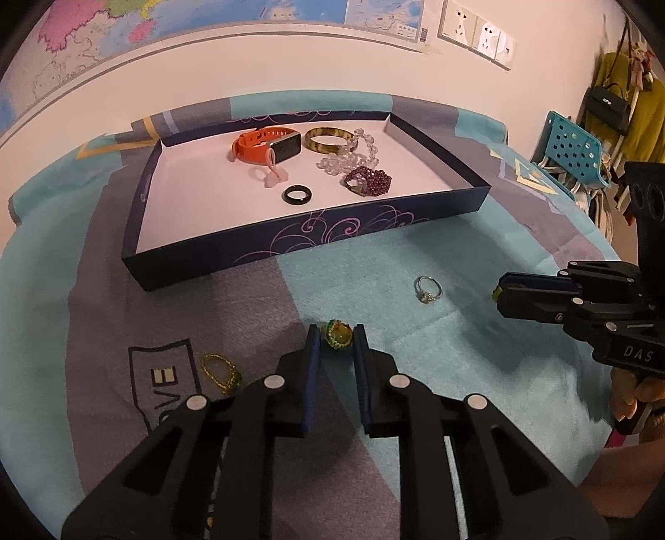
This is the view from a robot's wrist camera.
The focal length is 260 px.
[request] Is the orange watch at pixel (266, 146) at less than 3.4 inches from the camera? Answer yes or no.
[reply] No.
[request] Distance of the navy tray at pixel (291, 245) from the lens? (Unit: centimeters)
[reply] 15.8 centimeters.
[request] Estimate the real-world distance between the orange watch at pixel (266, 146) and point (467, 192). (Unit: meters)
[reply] 0.183 meters.
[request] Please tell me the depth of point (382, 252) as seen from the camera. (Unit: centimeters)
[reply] 17.4 centimeters.
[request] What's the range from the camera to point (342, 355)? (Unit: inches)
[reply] 4.9 inches.
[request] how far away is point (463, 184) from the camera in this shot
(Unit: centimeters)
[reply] 23.3 centimeters.
